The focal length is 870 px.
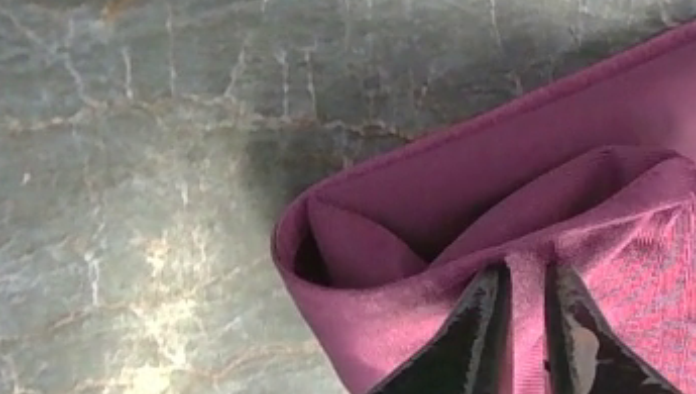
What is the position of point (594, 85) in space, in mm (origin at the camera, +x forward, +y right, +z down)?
(154, 45, -20)

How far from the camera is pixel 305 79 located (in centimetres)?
14.0

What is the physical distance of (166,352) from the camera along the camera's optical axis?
17.1cm

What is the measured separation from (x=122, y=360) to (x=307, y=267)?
4.0 cm

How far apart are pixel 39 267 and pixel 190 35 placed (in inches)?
1.84

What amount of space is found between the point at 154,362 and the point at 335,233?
0.148ft

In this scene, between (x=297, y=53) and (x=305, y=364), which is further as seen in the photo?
(x=305, y=364)

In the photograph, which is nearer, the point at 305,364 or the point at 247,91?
the point at 247,91

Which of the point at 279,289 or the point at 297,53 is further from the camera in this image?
the point at 279,289

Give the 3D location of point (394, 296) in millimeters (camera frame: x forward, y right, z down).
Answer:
(149, 8, 17)

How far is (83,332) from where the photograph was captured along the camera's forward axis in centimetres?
16.1

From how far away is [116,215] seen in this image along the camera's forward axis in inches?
5.78

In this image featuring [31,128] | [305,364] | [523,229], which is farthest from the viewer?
[305,364]

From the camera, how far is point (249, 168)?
148 millimetres

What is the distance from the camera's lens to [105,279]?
0.508 ft

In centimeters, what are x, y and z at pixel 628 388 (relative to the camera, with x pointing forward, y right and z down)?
(8.7, 2.9, 2.0)

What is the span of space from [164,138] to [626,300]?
87 millimetres

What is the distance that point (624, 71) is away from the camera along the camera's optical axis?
0.506ft

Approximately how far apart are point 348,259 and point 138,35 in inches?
1.96

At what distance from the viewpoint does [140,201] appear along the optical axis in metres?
0.146

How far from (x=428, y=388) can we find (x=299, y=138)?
6.4cm

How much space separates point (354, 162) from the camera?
15.3 centimetres

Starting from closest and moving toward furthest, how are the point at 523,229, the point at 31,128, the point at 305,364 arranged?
the point at 31,128
the point at 523,229
the point at 305,364
